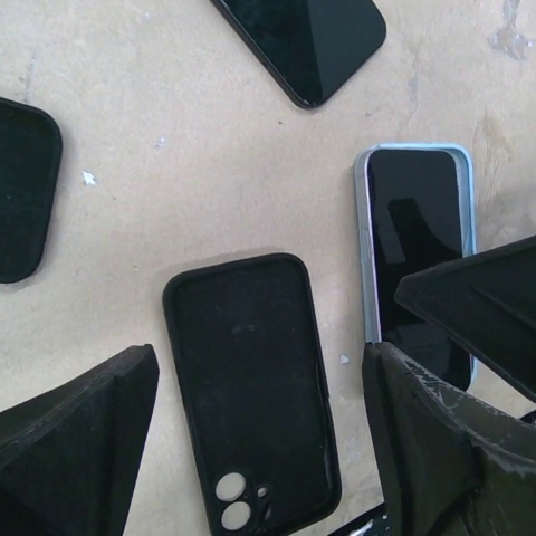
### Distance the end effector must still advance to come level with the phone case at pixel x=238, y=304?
about 2.8 inches

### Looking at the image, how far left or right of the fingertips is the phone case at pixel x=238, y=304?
left by 0.7 inches

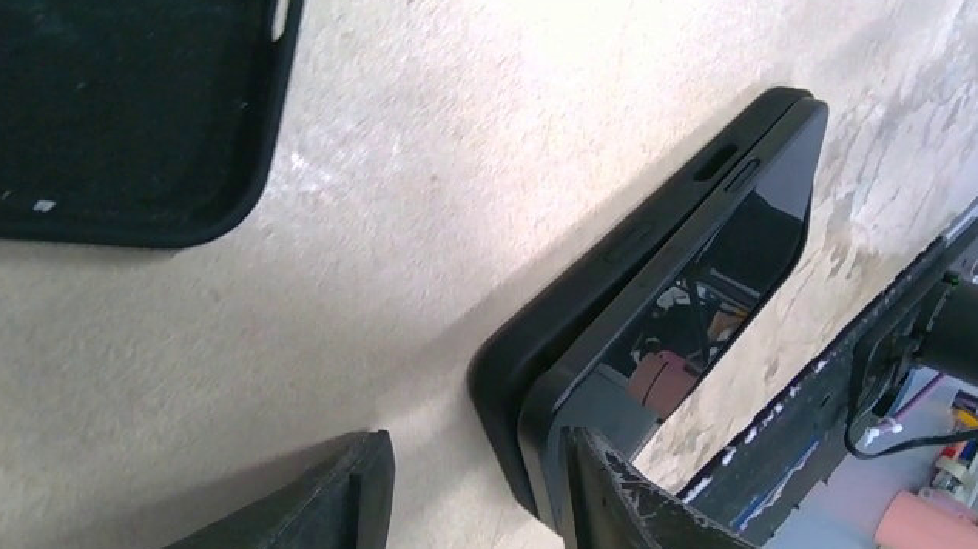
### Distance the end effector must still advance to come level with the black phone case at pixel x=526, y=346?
about 0.9 inches

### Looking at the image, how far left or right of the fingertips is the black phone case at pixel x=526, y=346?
right by 0.5 inches

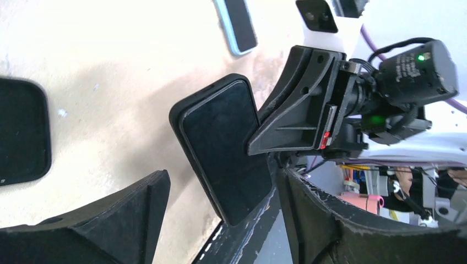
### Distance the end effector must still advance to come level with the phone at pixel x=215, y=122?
about 2.2 inches

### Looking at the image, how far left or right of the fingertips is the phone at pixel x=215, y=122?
left by 0.4 inches

